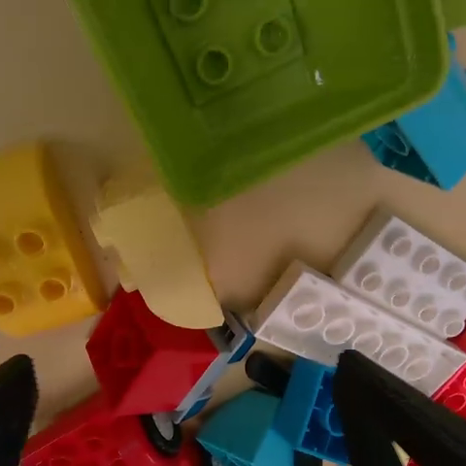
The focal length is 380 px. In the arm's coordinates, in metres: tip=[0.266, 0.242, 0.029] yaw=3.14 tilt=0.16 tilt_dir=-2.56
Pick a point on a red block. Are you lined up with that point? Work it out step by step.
Red block: pixel (137, 349)
Going straight down, the gripper lands at: (172, 304)
Gap right in the image ≈ -0.012 m
Gap up in the image ≈ -0.020 m
Image right, in the arm's axes = (cos(yaw), sin(yaw)) = (cos(3.14), sin(3.14)) = (-1.000, 0.002)
Image up, in the arm's axes = (-sin(yaw), cos(yaw)) = (-0.002, -1.000)
Move = gap right × image right + gap up × image up = -0.012 × (-1.000, 0.002) + (-0.020) × (-0.002, -1.000) = (0.012, 0.020) m
Goal = tip + move = (0.266, 0.242) + (0.012, 0.020) = (0.278, 0.262) m
Length of the move = √(0.012² + 0.020²) = 0.023 m
Lined up (within 0.02 m)? 0.023 ≥ 0.02, so no
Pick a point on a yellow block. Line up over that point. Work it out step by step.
Yellow block: pixel (20, 239)
Going straight down, the gripper lands at: (172, 304)
Gap right in the image ≈ -0.046 m
Gap up in the image ≈ 0.023 m
Image right, in the arm's axes = (cos(yaw), sin(yaw)) = (cos(3.14), sin(3.14)) = (-1.000, 0.002)
Image up, in the arm's axes = (-sin(yaw), cos(yaw)) = (-0.002, -1.000)
Move = gap right × image right + gap up × image up = -0.046 × (-1.000, 0.002) + 0.023 × (-0.002, -1.000) = (0.046, -0.023) m
Goal = tip + move = (0.266, 0.242) + (0.046, -0.023) = (0.312, 0.219) m
Length of the move = √(0.046² + (-0.023)²) = 0.051 m
Lined up already (within 0.02 m)? 0.051 ≥ 0.02, so no
